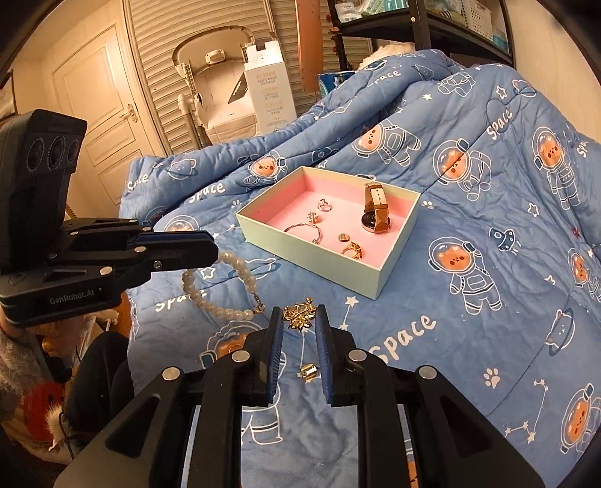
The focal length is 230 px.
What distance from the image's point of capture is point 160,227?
1.157 ft

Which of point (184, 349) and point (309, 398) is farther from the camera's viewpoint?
point (184, 349)

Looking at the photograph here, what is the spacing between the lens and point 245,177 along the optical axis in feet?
1.29

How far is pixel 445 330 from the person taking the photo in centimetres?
18.2

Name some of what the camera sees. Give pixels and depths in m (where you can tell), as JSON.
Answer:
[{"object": "gold brooch-like ornament", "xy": [299, 316], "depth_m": 0.125}, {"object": "tall white carton", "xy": [271, 94], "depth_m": 0.529}, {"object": "pearl bracelet", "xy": [221, 286]}, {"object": "small gold clip", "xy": [310, 372], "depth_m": 0.184}]

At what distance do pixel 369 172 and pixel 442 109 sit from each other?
172mm

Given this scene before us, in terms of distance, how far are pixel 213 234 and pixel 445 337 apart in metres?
0.33

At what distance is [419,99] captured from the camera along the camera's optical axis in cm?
26.6

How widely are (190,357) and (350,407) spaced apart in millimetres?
164

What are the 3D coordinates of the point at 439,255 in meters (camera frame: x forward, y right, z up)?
(0.249, 0.172, -0.002)

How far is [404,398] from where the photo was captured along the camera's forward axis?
0.203 ft

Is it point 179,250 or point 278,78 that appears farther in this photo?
point 278,78

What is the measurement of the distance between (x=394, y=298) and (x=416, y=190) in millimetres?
205

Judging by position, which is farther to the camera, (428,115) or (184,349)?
(428,115)

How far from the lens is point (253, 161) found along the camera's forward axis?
0.42 meters

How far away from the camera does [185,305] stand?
253 mm

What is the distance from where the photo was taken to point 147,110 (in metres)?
1.02

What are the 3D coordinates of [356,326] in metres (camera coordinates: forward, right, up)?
(0.210, 0.054, -0.070)
